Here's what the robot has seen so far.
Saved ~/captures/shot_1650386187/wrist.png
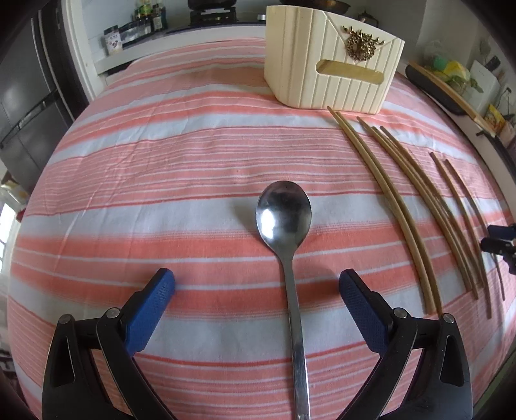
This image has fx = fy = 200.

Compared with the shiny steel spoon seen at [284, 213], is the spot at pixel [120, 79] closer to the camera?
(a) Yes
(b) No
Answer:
(b) No
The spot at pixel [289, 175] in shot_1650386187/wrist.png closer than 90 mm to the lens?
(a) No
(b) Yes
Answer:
(a) No
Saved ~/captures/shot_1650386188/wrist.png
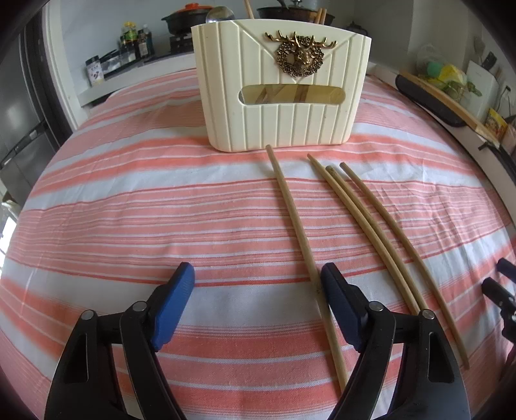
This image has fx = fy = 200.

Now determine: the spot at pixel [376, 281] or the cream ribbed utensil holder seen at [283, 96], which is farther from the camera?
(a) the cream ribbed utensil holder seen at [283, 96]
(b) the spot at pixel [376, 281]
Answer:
(a) the cream ribbed utensil holder seen at [283, 96]
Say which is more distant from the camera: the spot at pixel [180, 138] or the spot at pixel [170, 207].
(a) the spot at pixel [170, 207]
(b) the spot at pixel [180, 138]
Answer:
(b) the spot at pixel [180, 138]
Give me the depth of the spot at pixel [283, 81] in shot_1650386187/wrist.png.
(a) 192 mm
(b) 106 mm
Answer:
(a) 192 mm
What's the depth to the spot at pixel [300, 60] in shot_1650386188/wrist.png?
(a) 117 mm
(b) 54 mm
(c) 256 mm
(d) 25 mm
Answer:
(a) 117 mm
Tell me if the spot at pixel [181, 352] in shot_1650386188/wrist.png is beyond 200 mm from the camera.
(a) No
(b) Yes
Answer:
(a) No
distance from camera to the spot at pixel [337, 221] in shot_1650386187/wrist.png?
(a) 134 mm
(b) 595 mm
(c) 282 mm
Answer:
(a) 134 mm
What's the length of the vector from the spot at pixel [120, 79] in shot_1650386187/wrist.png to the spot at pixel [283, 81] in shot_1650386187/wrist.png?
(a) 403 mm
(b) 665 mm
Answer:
(a) 403 mm
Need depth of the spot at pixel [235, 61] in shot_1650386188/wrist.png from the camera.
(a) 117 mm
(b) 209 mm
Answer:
(a) 117 mm
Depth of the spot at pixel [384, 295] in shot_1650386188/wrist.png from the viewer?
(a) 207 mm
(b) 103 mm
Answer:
(b) 103 mm
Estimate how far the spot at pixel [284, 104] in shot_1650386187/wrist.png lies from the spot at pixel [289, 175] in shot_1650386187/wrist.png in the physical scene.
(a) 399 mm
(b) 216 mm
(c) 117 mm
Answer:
(c) 117 mm
